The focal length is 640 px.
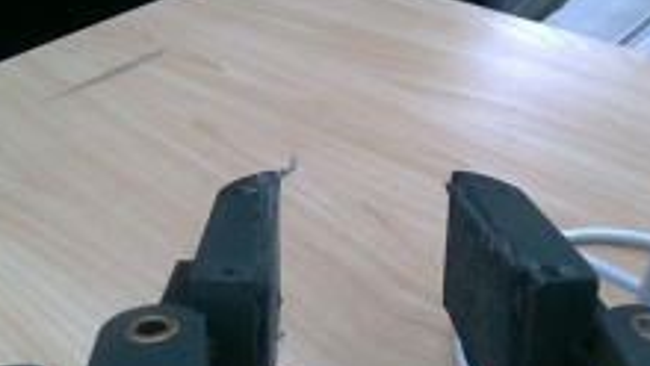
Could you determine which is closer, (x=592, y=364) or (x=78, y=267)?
(x=592, y=364)

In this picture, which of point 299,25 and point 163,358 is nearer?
point 163,358

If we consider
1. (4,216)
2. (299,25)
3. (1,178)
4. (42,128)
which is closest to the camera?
(4,216)

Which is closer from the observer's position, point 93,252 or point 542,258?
point 542,258

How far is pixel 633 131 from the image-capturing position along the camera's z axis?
0.35m

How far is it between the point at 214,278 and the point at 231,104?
31.1 centimetres

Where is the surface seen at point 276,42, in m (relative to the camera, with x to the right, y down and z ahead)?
(-0.033, -0.096, 0.441)

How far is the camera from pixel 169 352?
6.4 centimetres

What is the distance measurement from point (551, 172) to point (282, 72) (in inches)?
6.94

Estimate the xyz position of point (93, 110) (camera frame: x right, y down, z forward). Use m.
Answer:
(-0.135, -0.042, 0.374)

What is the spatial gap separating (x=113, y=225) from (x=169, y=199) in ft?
0.10

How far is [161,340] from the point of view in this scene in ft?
0.22

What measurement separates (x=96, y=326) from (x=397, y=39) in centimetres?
28.3

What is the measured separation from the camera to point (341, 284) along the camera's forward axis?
0.863 feet

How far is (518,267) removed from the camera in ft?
0.25

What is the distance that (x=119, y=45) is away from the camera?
0.44m

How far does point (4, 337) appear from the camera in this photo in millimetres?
241

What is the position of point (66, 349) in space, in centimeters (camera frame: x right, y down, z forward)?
(-9.7, 6.3, 23.7)

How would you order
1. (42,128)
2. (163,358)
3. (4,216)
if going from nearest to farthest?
(163,358) < (4,216) < (42,128)

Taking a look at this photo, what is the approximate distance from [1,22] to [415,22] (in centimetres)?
83.5

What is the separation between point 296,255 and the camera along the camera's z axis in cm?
27.6

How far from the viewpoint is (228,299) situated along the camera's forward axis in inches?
2.88

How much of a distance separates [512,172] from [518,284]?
0.846 ft
